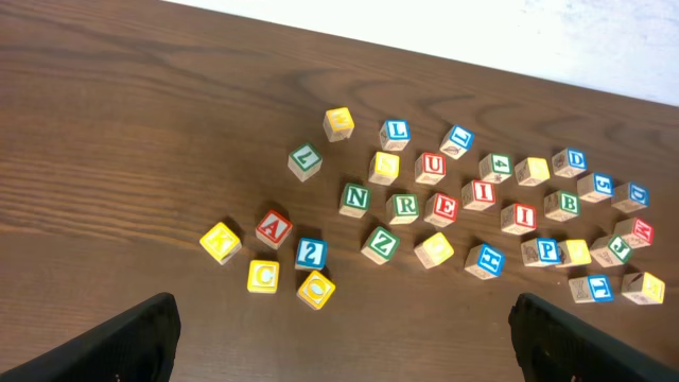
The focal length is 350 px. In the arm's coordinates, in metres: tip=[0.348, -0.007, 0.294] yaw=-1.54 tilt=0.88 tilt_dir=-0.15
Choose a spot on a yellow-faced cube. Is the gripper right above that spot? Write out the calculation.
Yellow-faced cube: at (434, 250)
Going straight down, the gripper lands at: (280, 332)
Error right in the picture: about 0.168 m
Error up in the picture: about 0.090 m
Picture right, in the arm's axes = (cos(yaw), sin(yaw)) = (cos(-1.54), sin(-1.54)) = (0.031, -1.000)
Picture up, in the arm's axes = (-sin(yaw), cos(yaw)) = (1.000, 0.031)
Move = error right * picture right + error up * picture up = 0.168 * (0.031, -1.000) + 0.090 * (1.000, 0.031) = (0.095, -0.165) m
New position = tip + move = (0.348, -0.007) + (0.095, -0.165) = (0.443, -0.172) m
Length of the move = sqrt(0.095^2 + (-0.165)^2) = 0.190 m
Lined up (within 0.02 m)? 0.190 >= 0.02, so no
